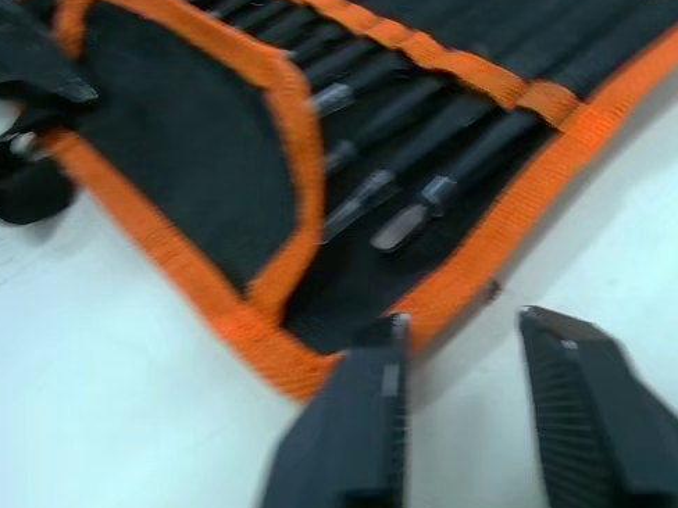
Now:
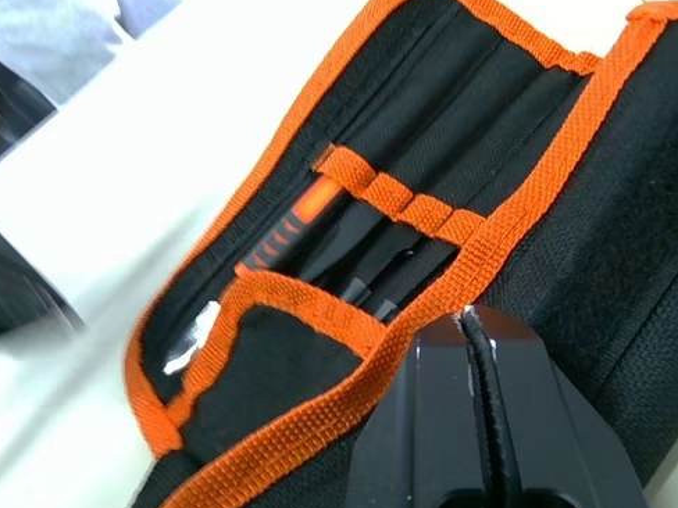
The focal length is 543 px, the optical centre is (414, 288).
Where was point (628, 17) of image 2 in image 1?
out of view
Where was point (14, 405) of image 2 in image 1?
out of view
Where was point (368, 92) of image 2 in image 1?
out of view
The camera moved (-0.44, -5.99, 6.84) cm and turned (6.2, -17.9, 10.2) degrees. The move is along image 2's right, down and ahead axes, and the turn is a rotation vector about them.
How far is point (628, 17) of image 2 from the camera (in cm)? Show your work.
Same point in image 1: out of view, so can't triangulate
Depth by eye ≈ 13.0 cm
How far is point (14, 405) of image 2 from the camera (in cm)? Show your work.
Same point in image 1: out of view, so can't triangulate
Depth by eye ≈ 20.0 cm
